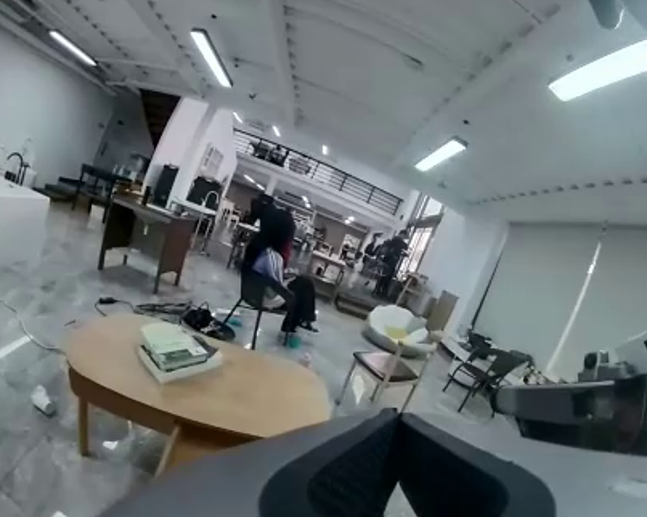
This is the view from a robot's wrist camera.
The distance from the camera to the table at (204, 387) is 0.76m.
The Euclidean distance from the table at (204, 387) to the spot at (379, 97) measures 3.33m.
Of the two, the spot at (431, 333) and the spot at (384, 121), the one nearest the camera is the spot at (384, 121).
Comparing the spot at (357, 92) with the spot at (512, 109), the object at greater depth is the spot at (357, 92).
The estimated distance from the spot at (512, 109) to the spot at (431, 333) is 3.61m.
